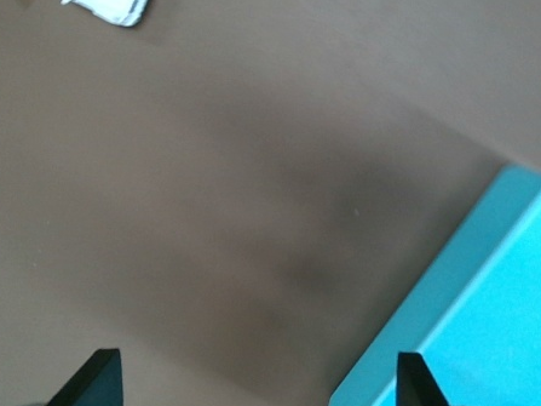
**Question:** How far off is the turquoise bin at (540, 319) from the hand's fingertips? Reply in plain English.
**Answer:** The turquoise bin at (540, 319) is located 368 mm from the end effector's fingertips.

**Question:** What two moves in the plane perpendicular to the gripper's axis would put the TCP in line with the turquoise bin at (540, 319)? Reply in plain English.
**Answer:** The alignment correction needed for the turquoise bin at (540, 319) in the gripper's frame is 243 mm to the right and 89 mm down.

